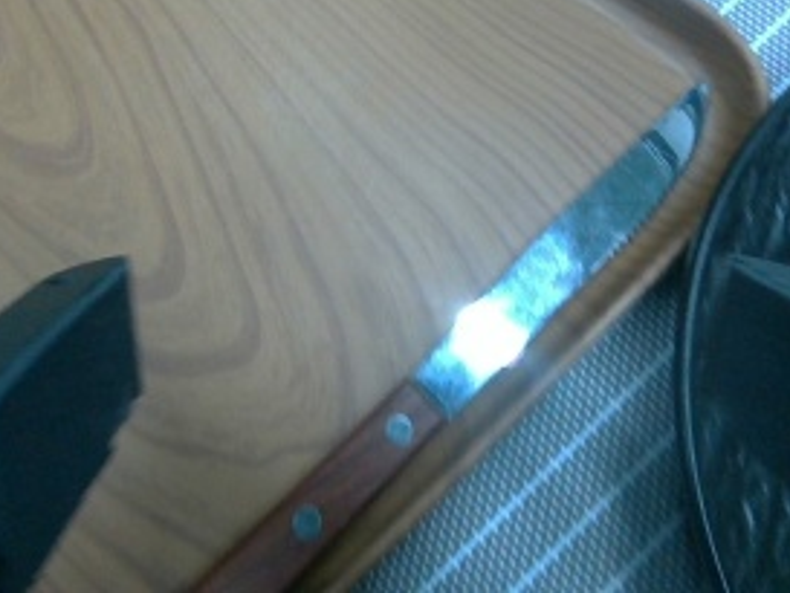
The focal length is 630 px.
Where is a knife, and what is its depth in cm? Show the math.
Pixel: (499, 322)
Edges: (446, 333), (491, 378)
Apparent span = sqrt((491 - 446)^2 + (378 - 333)^2) = 64 px
Real span: about 1.4 cm
Depth = focal length * real span / apparent span = 630 * 1.4 / 64 = 13.8 cm
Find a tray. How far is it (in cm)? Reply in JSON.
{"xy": [290, 94], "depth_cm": 17.3}
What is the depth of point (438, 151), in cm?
16.4
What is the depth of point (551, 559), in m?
0.137
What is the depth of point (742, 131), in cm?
15.2
